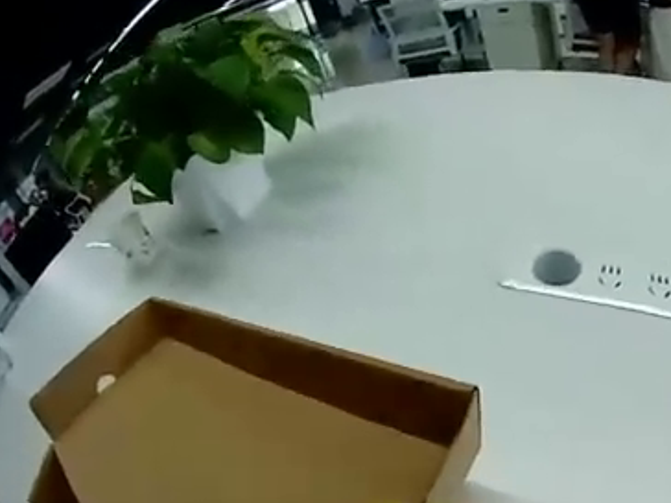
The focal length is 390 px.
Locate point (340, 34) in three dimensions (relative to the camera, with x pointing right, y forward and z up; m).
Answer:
(-0.090, 5.140, 3.234)

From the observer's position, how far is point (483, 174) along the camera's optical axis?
0.423 m

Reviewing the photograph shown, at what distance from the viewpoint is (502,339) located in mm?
251

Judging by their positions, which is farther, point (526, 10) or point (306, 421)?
point (526, 10)

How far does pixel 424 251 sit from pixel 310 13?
6144 mm

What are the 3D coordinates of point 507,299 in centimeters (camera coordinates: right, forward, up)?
(13.1, 27.6, -3.5)

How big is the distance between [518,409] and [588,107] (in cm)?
50.6

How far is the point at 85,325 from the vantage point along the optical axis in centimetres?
59.2

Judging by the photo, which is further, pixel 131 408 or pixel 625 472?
pixel 131 408

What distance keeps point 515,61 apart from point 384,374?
9.746 feet

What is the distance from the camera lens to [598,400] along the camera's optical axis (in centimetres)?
18.6

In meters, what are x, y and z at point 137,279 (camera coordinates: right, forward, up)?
(-0.341, 0.607, -0.031)

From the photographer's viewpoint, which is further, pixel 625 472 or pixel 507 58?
pixel 507 58

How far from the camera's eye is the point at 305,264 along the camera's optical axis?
417 mm

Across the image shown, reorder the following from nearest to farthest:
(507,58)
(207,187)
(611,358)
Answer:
(611,358) → (207,187) → (507,58)

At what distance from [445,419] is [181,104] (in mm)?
448

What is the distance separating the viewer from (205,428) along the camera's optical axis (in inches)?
8.36

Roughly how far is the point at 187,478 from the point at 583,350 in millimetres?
263

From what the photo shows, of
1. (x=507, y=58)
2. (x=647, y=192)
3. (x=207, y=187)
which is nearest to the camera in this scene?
(x=647, y=192)

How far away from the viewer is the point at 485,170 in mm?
428

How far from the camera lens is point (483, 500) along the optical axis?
0.173 meters

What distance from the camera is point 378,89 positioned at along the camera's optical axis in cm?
87.5

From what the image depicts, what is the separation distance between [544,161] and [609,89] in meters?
0.314
